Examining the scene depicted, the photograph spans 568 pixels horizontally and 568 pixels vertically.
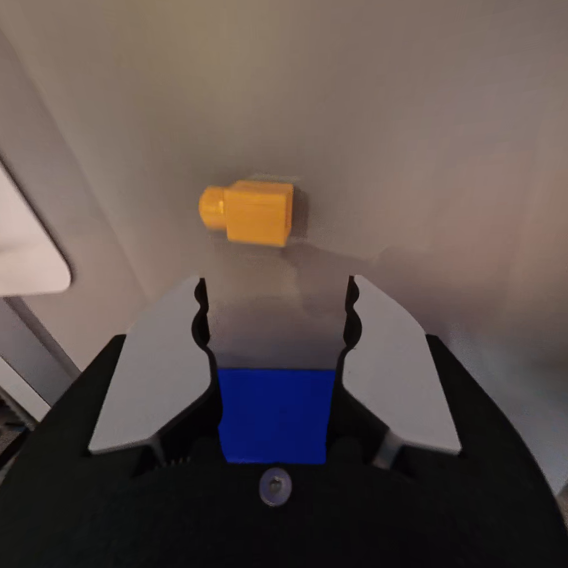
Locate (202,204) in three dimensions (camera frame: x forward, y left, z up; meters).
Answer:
(0.176, 0.053, 0.050)

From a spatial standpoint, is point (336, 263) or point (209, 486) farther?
point (336, 263)

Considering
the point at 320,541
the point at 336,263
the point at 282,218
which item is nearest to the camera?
the point at 320,541

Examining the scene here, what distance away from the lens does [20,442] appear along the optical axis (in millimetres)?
2064

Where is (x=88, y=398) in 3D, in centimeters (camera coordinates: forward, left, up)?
(6.7, 5.0, -2.9)

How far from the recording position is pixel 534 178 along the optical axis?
163 millimetres

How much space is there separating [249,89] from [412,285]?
0.560 feet

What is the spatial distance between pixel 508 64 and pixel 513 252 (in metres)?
0.107

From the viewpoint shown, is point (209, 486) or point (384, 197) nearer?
point (209, 486)

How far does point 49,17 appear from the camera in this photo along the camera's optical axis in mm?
159

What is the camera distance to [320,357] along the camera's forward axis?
26.7cm

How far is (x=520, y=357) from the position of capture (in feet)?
0.752

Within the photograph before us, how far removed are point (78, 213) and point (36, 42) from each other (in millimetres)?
106

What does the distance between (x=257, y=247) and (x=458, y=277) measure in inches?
5.94

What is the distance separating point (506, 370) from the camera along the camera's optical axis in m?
0.238

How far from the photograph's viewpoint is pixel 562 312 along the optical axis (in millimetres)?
203

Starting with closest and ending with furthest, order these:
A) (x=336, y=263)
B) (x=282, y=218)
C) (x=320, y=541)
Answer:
(x=320, y=541)
(x=282, y=218)
(x=336, y=263)

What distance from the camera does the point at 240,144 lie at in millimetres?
178

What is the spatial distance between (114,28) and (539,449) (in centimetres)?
49.7

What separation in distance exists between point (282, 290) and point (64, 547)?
19.9 cm

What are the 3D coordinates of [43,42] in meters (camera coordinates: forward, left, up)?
(0.166, 0.143, 0.143)

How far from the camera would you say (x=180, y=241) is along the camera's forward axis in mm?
224
